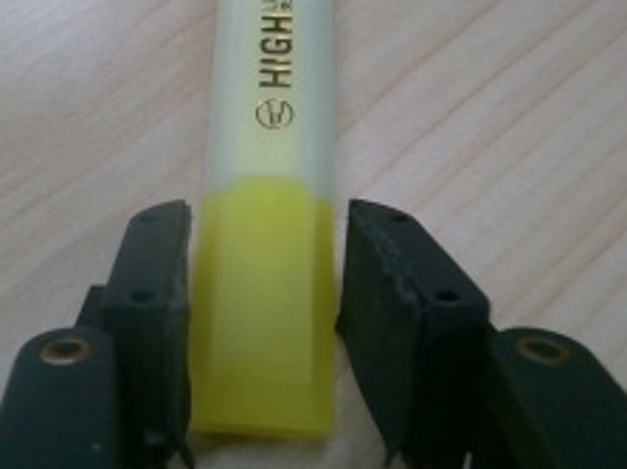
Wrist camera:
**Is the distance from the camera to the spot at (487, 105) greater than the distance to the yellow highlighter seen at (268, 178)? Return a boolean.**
True

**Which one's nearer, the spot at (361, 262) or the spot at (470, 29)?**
The spot at (361, 262)

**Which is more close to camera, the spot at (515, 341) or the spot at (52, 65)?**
The spot at (515, 341)

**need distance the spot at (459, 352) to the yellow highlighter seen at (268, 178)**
0.047 m

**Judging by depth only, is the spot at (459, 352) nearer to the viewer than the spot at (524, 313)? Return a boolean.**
True

